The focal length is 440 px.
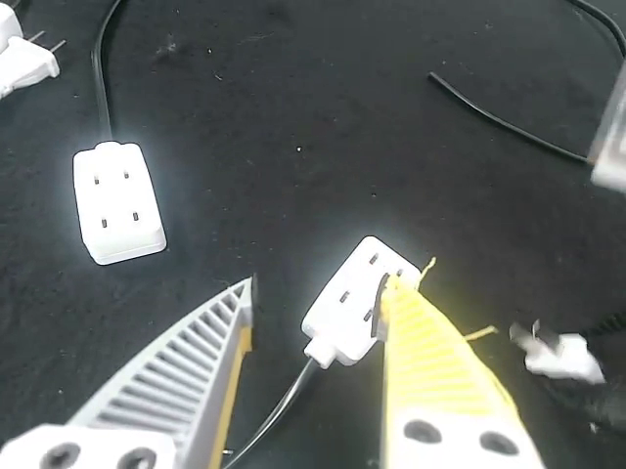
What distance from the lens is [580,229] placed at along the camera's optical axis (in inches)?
9.76

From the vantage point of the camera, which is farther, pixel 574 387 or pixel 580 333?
pixel 580 333

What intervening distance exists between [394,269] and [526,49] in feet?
0.79

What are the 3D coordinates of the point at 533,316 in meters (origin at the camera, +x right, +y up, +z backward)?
(0.112, -0.042, -0.215)

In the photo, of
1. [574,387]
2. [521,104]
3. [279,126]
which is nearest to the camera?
[574,387]

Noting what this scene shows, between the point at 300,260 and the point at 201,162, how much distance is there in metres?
0.07

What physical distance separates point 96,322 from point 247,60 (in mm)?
179

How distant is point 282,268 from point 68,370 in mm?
94

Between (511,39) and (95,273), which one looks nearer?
(95,273)

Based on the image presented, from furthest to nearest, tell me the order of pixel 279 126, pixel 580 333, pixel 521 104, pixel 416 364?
pixel 521 104 > pixel 279 126 > pixel 580 333 > pixel 416 364

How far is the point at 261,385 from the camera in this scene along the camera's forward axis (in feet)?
0.59

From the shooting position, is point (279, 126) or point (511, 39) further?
point (511, 39)

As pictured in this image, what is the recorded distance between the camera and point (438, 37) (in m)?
0.32

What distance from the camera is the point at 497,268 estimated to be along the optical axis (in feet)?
0.74

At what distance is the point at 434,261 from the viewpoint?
0.22 m

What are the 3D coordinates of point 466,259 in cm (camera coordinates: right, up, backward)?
(8.4, -1.6, -22.6)

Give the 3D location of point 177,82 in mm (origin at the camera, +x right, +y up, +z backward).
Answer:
(-71, 83, -255)

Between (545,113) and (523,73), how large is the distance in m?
0.04

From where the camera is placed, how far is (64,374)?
0.16 m

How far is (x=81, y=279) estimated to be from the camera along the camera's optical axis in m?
0.18

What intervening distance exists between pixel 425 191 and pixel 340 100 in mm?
77

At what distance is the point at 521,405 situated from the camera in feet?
0.63

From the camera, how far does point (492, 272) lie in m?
0.22
